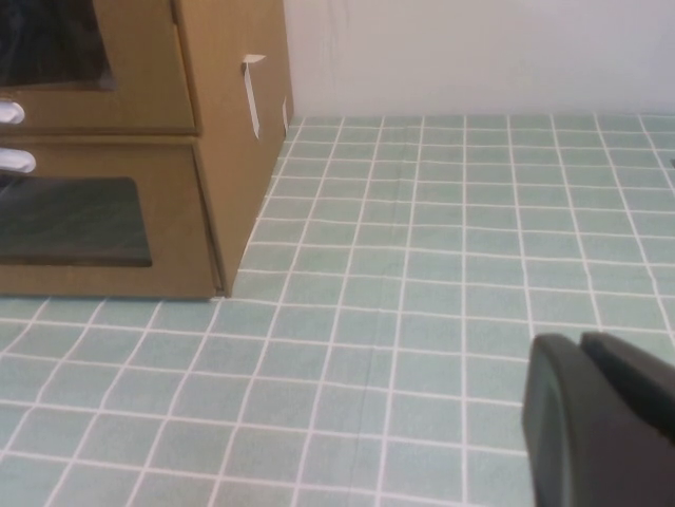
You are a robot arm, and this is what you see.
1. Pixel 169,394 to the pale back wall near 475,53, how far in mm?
524 millimetres.
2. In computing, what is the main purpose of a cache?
Faster access to frequently used data
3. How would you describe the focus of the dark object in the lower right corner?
Blurred and out of focus
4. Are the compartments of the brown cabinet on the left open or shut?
They appear shut
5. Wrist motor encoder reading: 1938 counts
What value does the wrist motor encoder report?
The wrist motor encoder reports 1938 counts.
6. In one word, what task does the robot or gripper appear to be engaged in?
Navigation
